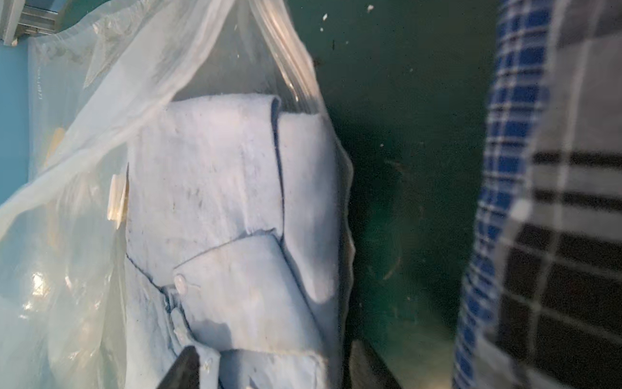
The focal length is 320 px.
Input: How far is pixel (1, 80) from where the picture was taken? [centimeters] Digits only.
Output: 49.6
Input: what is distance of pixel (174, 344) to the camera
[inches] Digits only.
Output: 7.5
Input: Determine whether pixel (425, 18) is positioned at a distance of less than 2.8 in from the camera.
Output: No
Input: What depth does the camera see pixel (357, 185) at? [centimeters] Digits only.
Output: 12.9
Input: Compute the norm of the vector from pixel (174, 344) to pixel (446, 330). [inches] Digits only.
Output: 6.2
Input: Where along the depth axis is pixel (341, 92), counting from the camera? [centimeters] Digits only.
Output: 13.2
